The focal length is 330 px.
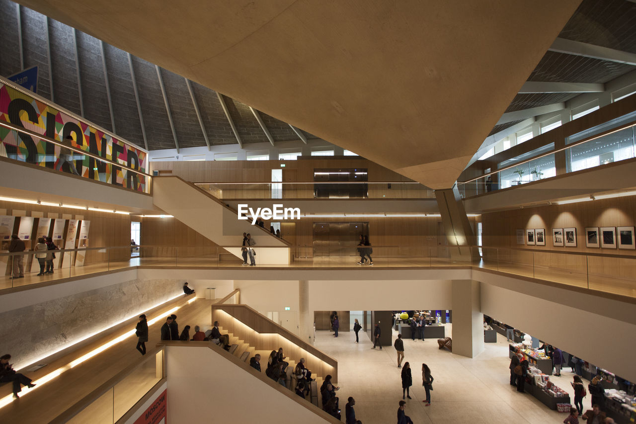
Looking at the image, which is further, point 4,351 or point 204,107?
point 204,107

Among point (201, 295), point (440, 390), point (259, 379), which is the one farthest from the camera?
point (201, 295)

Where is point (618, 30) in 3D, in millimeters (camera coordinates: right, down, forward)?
(8620, -5205, 9328)

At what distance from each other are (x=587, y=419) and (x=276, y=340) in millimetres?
8978

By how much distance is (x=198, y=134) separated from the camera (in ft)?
71.7

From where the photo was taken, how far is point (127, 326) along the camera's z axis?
12.6 meters

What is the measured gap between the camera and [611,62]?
1141 cm

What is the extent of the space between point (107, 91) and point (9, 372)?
54.7ft

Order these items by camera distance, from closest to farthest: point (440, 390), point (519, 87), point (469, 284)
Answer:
point (519, 87), point (440, 390), point (469, 284)

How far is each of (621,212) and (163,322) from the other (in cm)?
1650

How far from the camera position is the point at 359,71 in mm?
3762

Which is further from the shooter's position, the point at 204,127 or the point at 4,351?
the point at 204,127

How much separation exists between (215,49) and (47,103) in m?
10.5

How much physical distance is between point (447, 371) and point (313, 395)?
578 cm

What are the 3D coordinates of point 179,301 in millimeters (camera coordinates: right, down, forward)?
(-6818, 4431, 16016)

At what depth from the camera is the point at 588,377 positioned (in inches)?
444

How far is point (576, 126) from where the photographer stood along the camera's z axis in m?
11.6

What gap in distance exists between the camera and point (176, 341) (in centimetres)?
909

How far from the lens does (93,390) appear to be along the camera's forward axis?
20.9 ft

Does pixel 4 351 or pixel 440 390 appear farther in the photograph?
pixel 440 390

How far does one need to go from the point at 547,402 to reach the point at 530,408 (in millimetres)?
587

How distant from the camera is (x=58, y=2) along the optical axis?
9.52 feet

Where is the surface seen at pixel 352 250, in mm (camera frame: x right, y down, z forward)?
(1304, 1466, 12453)
